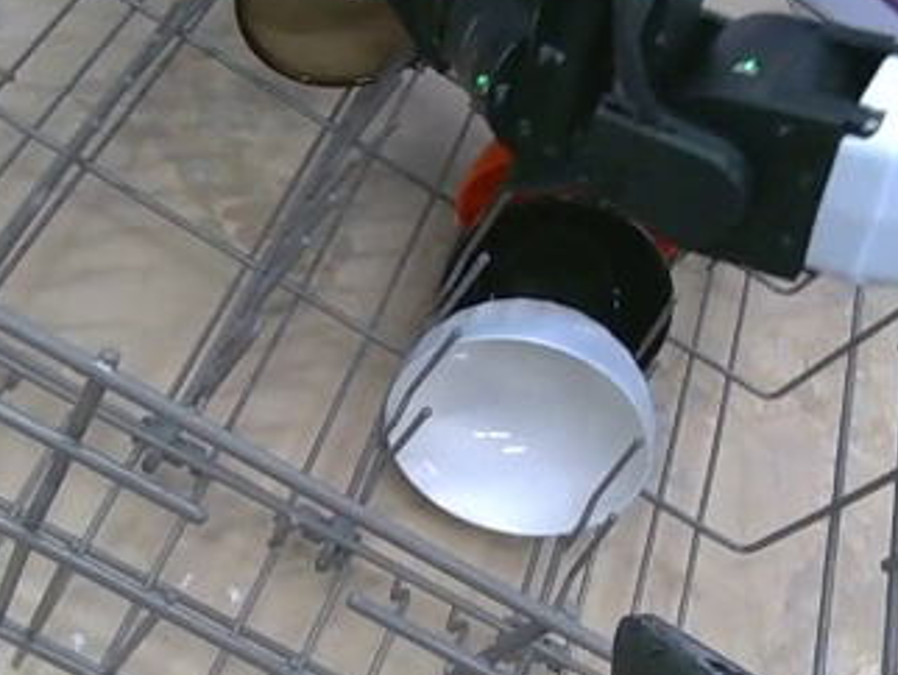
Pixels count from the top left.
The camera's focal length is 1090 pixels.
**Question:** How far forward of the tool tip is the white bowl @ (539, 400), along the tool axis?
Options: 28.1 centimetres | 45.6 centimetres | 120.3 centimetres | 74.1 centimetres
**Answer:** 28.1 centimetres

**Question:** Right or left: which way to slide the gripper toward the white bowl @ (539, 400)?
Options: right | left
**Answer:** right

